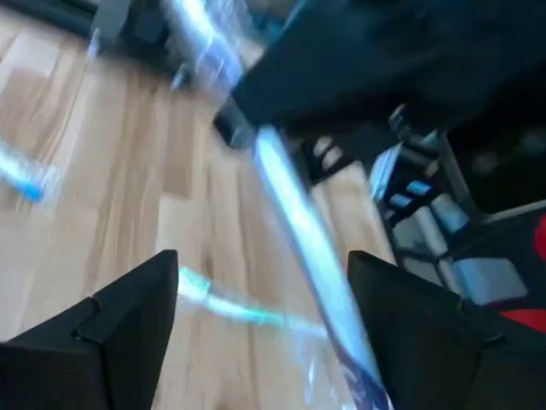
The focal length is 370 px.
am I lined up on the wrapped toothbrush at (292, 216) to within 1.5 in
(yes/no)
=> yes
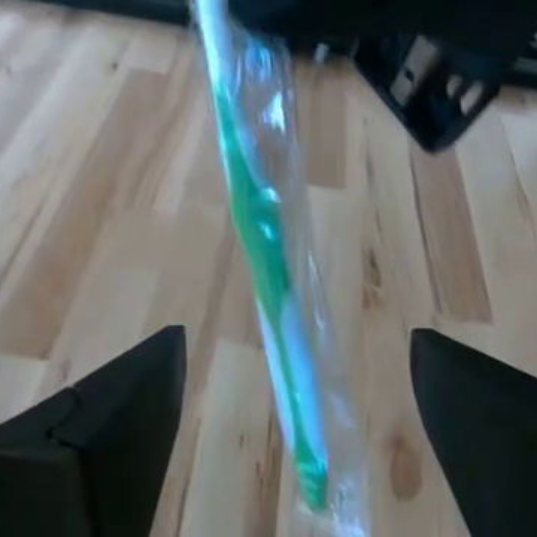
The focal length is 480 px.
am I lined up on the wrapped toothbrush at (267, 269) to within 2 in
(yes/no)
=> yes
